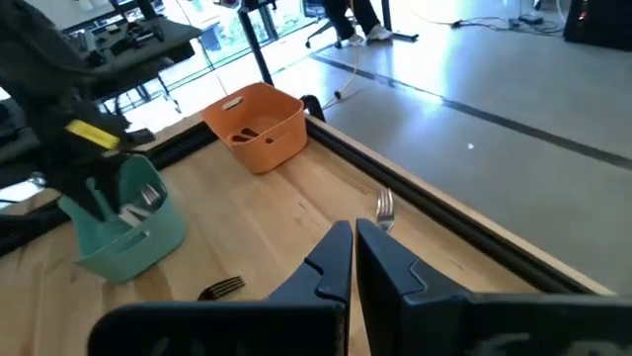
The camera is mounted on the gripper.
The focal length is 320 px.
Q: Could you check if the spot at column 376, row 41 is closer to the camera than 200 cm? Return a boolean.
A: False
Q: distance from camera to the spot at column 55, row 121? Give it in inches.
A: 13.2 in
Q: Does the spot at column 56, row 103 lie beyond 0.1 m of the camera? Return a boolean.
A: True
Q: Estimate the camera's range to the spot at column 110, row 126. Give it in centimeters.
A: 35.9 cm
